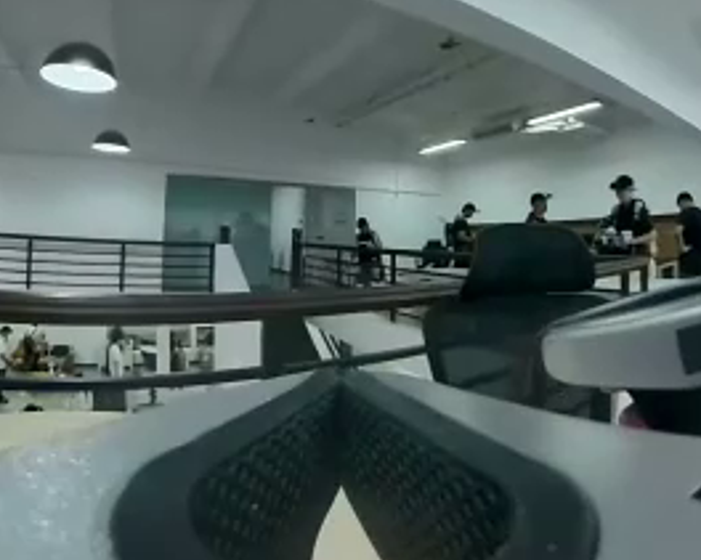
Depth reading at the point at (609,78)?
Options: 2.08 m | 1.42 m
2.08 m
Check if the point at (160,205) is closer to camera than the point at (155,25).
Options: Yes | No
No
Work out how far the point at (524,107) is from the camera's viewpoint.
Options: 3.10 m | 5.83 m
5.83 m
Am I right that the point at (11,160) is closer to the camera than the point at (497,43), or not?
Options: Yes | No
No
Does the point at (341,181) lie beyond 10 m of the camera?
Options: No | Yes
No
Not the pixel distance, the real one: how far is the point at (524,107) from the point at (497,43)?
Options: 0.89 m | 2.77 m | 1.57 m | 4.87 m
4.87 m
